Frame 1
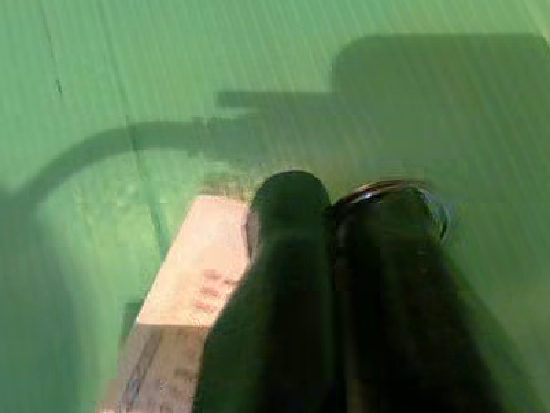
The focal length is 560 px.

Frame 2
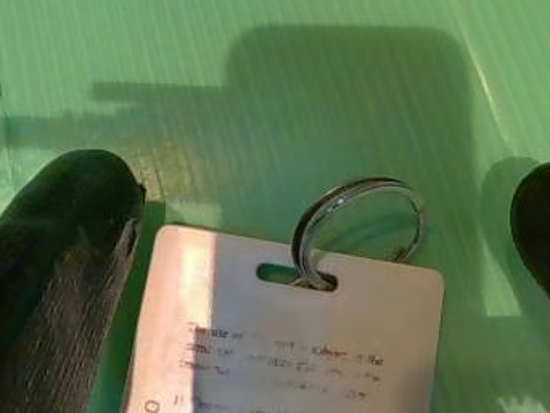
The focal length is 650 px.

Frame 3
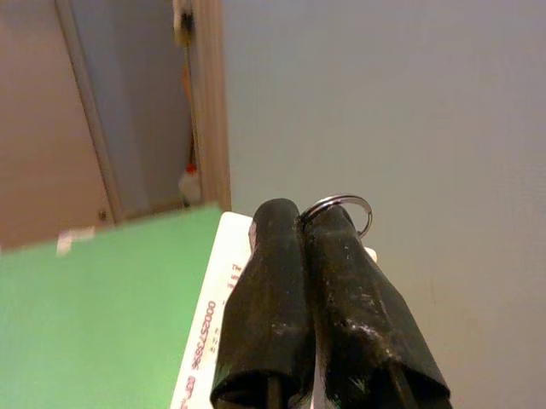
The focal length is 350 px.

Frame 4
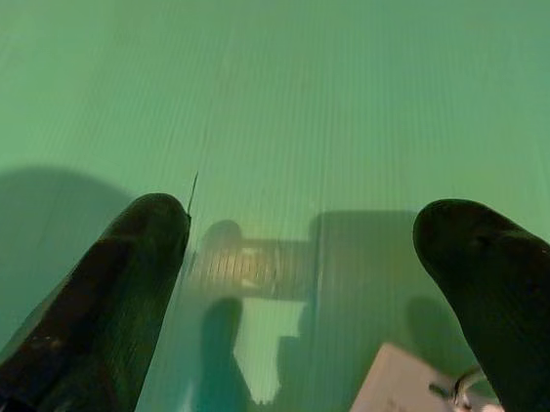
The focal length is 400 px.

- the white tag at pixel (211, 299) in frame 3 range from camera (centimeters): 10
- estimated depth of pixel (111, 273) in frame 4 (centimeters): 7
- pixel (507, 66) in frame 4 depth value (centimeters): 18
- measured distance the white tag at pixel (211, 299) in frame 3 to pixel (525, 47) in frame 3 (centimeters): 19
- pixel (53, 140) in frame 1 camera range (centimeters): 13
